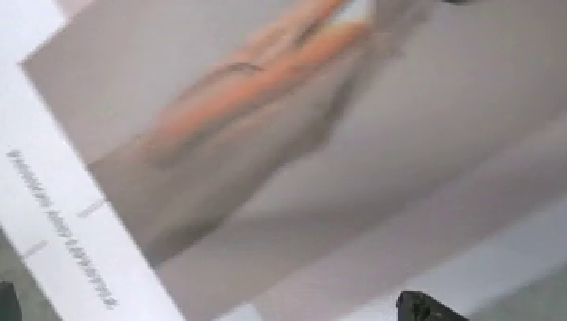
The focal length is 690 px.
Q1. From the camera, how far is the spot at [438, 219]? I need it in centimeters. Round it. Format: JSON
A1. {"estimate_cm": 18}

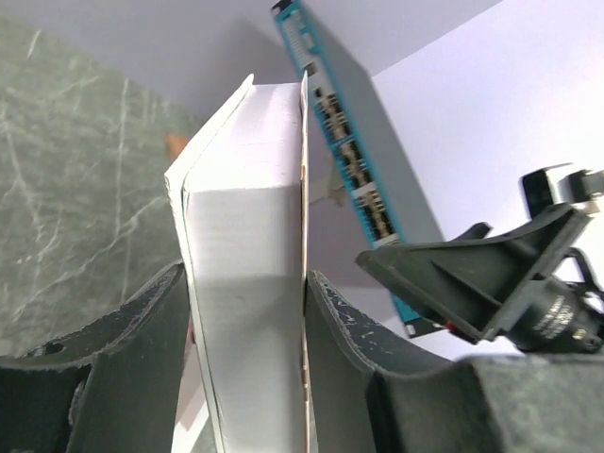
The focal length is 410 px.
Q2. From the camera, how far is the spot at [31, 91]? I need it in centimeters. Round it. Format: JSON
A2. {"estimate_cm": 47}

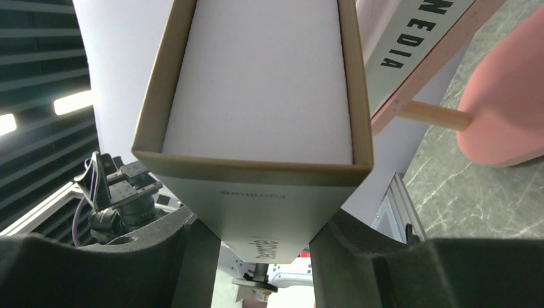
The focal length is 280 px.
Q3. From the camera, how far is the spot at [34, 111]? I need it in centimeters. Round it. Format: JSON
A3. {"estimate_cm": 204}

